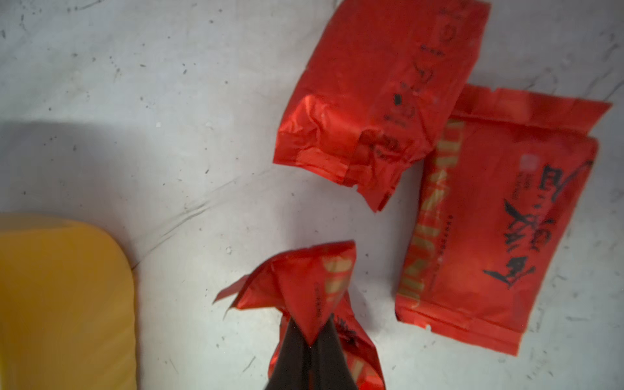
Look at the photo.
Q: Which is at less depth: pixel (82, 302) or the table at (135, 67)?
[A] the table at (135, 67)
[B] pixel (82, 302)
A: B
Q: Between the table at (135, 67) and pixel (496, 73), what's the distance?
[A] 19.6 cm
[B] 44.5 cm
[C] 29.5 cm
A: A
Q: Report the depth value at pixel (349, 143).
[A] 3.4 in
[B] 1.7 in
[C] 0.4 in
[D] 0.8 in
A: A
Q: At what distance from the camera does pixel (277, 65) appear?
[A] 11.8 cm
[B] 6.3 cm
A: A
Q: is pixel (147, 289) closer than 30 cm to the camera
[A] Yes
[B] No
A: A
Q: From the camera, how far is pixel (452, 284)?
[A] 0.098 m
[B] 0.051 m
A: A
